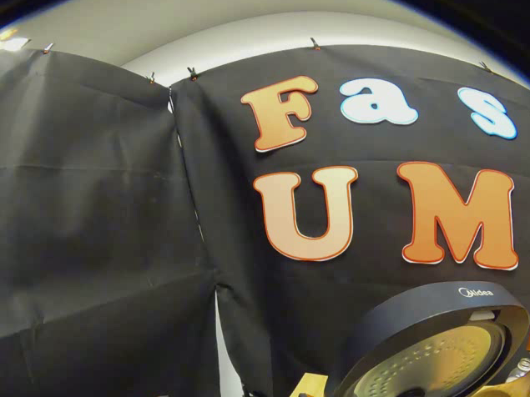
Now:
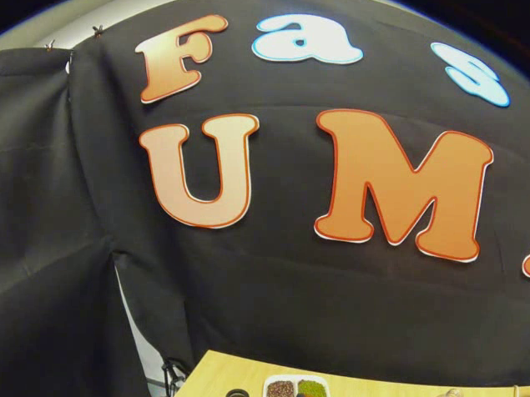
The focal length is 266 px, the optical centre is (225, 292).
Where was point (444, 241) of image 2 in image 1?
[493, 255]
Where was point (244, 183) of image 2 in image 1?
[347, 222]
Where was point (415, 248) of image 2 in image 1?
[474, 264]
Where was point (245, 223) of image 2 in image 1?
[346, 255]
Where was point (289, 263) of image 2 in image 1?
[383, 285]
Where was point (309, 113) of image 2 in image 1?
[390, 166]
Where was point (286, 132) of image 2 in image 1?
[376, 181]
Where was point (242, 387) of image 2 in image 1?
out of view
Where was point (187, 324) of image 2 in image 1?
[271, 360]
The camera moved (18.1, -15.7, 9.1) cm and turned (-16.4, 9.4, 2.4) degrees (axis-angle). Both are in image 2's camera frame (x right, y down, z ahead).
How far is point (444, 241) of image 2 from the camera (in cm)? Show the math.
In image 1: (493, 255)
Lens distortion: too large to triangulate
Estimated depth ~ 38.6 cm
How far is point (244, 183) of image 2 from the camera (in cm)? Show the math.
In image 1: (347, 222)
Lens distortion: too large to triangulate
Estimated depth ~ 53.7 cm
